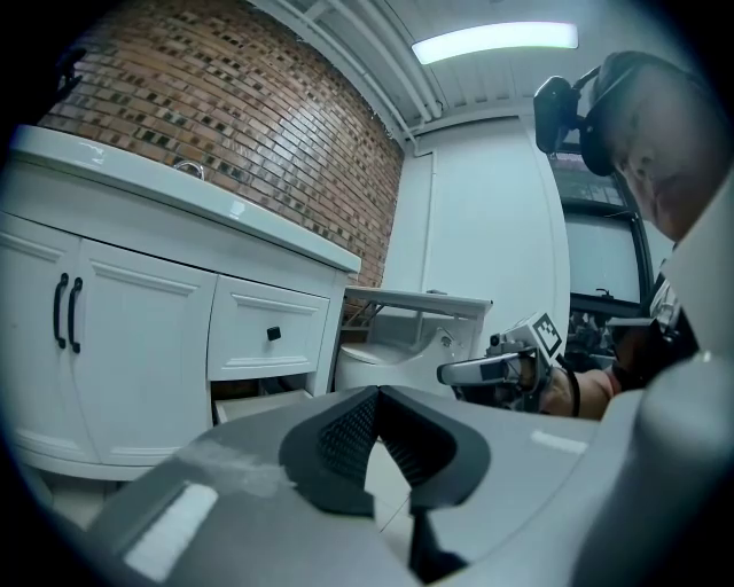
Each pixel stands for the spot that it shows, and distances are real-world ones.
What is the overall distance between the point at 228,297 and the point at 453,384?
0.416 meters

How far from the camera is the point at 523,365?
0.578ft

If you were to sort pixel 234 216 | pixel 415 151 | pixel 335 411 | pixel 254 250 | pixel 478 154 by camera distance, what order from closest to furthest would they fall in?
pixel 335 411
pixel 234 216
pixel 254 250
pixel 478 154
pixel 415 151

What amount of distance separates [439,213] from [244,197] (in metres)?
1.343

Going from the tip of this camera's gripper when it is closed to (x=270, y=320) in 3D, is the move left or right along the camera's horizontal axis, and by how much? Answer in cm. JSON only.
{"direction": "left", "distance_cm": 23.9}

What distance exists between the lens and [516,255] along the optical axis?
951 mm

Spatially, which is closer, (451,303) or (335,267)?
(335,267)

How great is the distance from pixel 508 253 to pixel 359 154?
1304 millimetres

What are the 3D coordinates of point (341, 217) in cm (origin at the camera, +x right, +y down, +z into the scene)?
(-18.3, -51.1, 105.3)

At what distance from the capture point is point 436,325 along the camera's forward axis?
1167 millimetres

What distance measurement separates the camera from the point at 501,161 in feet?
3.442

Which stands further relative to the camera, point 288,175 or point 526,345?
point 288,175

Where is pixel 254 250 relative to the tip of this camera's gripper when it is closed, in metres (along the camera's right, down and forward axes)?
(-0.255, -0.151, 0.214)

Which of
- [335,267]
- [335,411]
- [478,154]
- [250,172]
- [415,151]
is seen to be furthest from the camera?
[415,151]

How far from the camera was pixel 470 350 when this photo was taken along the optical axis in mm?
603

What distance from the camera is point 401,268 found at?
54.64 inches

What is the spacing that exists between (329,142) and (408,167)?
0.972 m

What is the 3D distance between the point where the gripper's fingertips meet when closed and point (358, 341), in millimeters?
1108

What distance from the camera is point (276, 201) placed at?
0.733m

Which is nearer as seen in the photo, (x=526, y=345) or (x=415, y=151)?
(x=526, y=345)

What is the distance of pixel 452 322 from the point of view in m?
1.101

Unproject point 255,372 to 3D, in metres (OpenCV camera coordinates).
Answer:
(-0.265, 0.176, 0.340)

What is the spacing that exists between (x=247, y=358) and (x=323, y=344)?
21.5cm

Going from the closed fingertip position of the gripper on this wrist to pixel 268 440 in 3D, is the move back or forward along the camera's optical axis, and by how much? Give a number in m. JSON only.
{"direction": "back", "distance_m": 0.065}

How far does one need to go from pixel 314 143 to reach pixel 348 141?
0.321m

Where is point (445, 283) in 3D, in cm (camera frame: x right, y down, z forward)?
(55.0, -9.0, 119.1)

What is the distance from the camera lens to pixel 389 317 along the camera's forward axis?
4.450 ft
